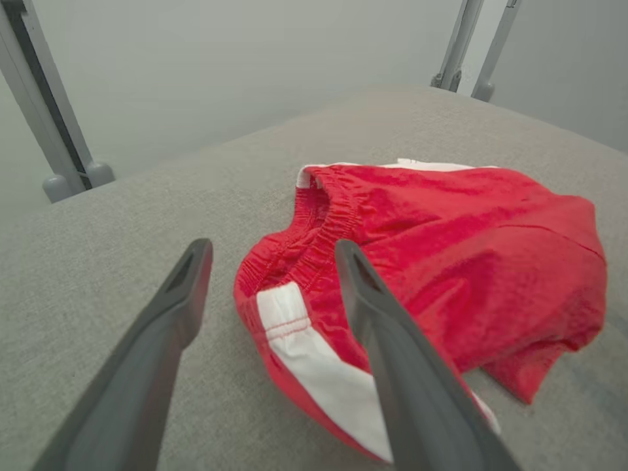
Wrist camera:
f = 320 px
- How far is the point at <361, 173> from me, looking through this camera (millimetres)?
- 237 mm
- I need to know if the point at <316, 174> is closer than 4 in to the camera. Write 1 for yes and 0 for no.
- 0
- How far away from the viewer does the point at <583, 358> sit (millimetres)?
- 197 mm
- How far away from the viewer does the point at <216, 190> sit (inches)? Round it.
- 11 in
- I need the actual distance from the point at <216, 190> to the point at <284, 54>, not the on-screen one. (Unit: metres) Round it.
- 0.49 m
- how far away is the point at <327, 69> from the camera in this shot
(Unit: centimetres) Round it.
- 73 cm
